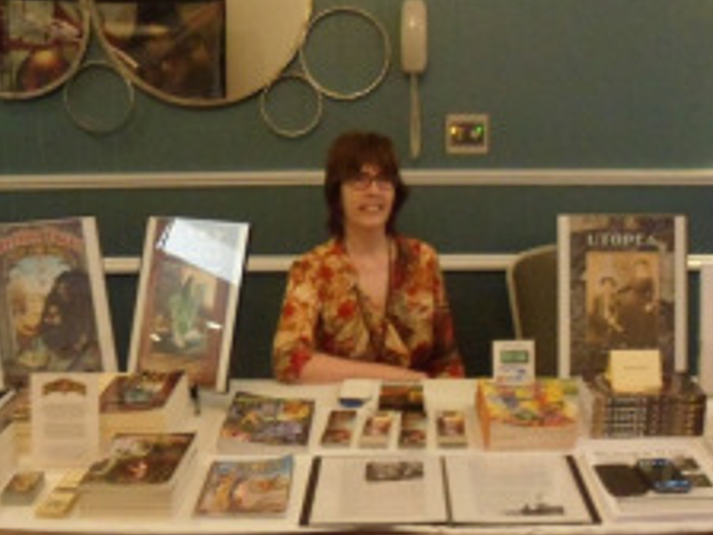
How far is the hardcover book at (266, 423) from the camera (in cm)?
195.8
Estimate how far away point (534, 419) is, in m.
1.90
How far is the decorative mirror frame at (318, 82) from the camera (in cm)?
282.7
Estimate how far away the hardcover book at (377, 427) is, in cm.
190.5
